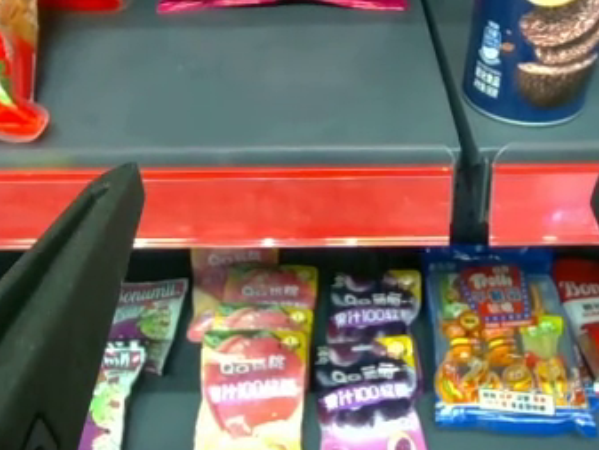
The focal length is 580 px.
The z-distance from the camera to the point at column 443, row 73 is 343 millimeters.
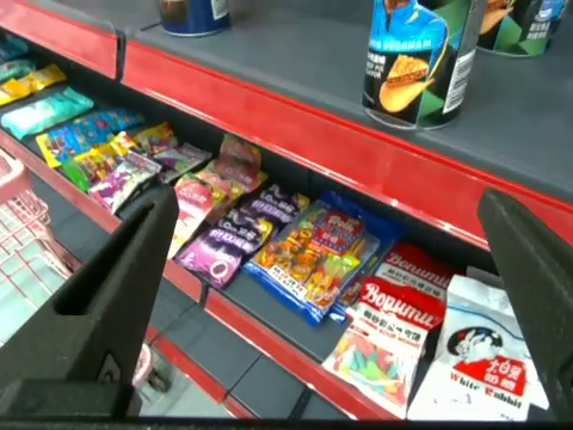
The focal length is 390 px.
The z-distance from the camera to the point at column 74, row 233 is 1334 millimeters.
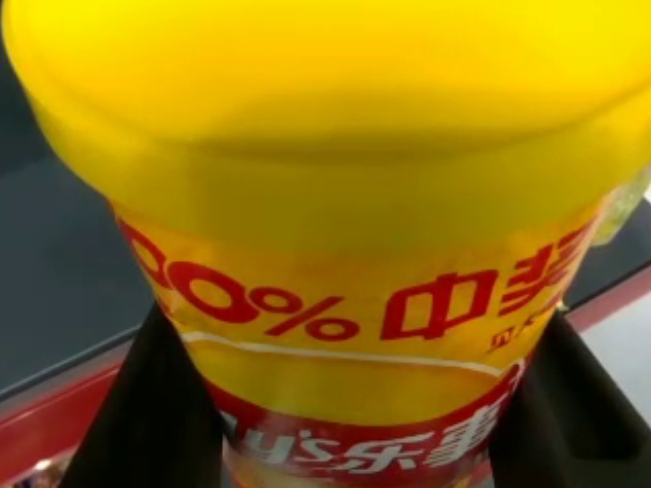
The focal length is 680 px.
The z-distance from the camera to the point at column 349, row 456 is 84 millimeters.
